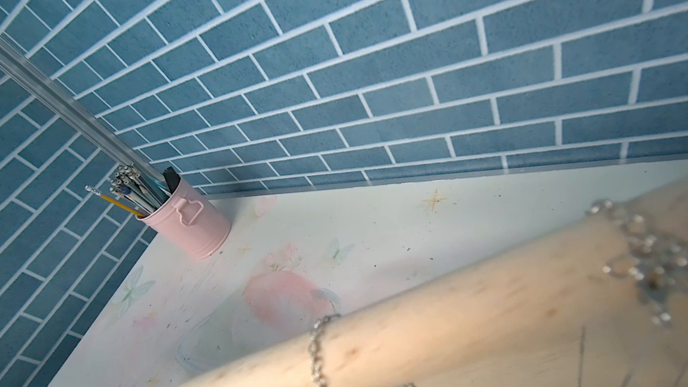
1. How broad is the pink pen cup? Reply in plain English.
That'd be about 11.3 cm.
